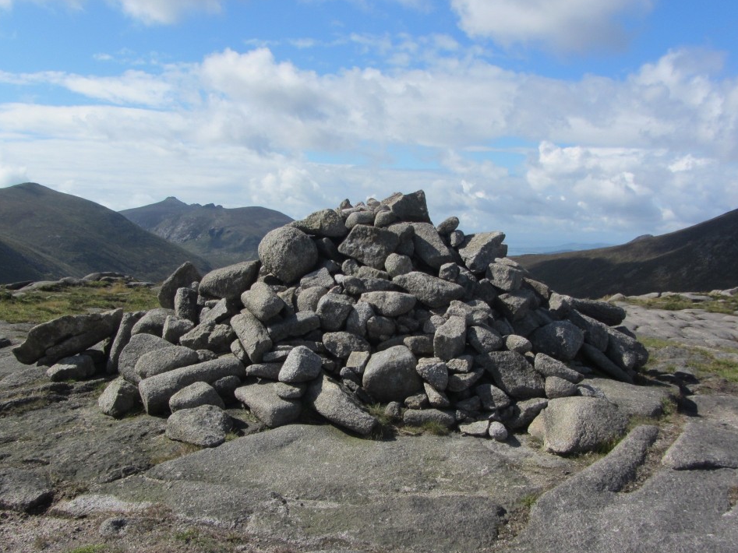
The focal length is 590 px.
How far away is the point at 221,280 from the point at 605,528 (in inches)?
417

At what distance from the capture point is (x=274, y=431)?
427 inches

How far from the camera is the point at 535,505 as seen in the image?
8.17m

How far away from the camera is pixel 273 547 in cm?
725

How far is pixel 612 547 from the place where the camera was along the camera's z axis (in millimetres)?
7067

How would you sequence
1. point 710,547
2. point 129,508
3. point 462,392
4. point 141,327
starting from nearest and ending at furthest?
point 710,547, point 129,508, point 462,392, point 141,327

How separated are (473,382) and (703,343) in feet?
45.9

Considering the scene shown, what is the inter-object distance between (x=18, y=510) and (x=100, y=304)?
25.3 m

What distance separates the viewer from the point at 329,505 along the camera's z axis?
8.31m

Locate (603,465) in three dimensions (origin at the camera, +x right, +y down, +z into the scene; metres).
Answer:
(3.59, 2.90, 9.03)

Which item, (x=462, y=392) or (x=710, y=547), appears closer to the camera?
(x=710, y=547)

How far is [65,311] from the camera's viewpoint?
28.0m

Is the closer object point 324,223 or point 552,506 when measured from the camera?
point 552,506

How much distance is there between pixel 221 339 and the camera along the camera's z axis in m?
13.6

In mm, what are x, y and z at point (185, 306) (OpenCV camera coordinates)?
(-4824, 796, 15402)

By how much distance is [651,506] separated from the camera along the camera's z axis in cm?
787

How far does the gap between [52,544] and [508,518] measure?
600 centimetres

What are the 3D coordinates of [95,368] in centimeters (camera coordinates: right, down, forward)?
(-696, 233, 1475)

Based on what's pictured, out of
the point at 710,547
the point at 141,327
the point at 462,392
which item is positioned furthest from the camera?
the point at 141,327

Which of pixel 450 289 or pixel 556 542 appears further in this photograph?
pixel 450 289

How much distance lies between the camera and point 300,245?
14.8 meters

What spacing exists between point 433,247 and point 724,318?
20.1 m

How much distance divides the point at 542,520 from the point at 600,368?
23.9 ft
